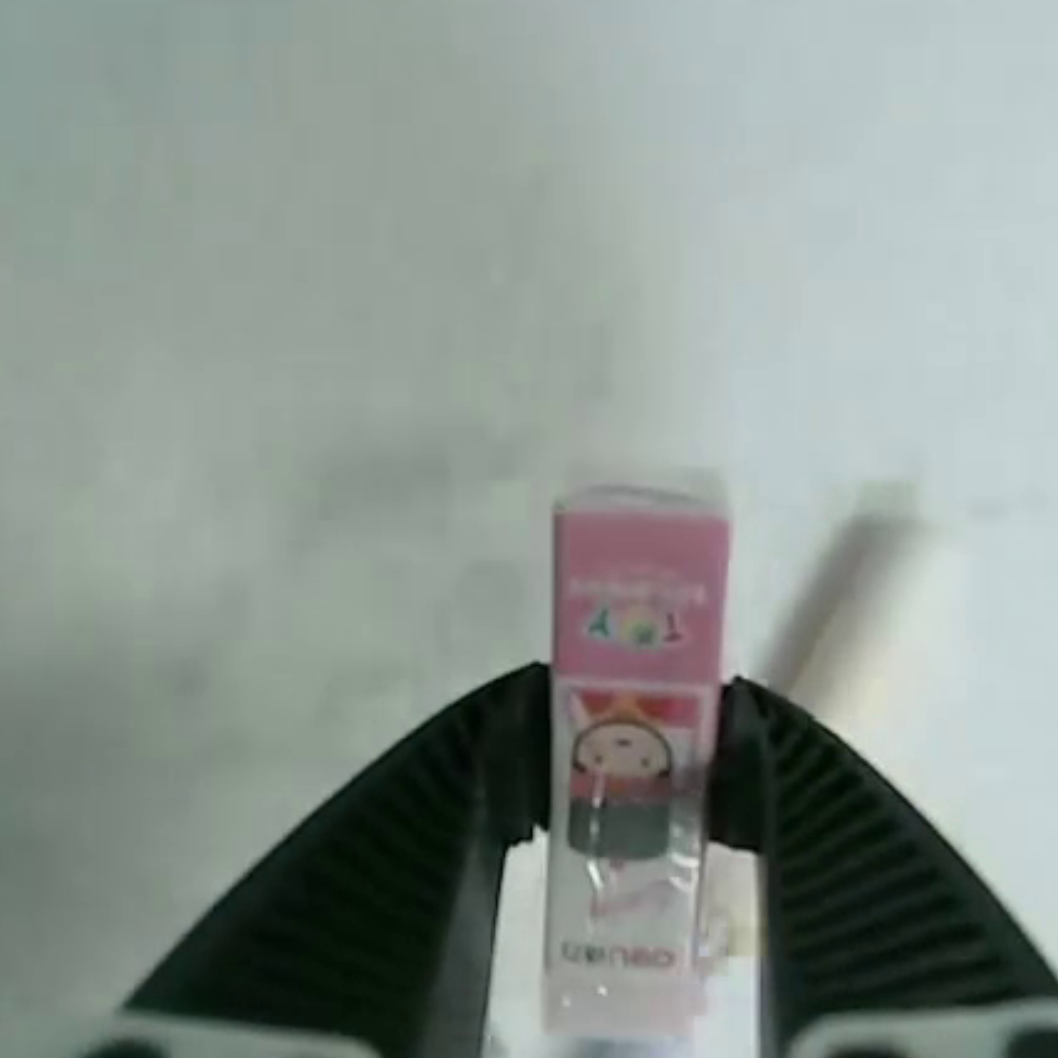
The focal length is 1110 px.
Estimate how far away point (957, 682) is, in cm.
18.8
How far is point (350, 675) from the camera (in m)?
0.177
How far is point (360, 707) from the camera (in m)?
0.178
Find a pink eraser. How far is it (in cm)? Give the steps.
Location: (640, 553)
Endpoints: (554, 761), (708, 765)
Size in pixels = √((708 − 554)² + (765 − 761)²) = 154 px
True size ≈ 1.8 cm
Distance from the camera = focal length × true size / size in pixels = 1110 × 1.8 / 154 = 13.0 cm
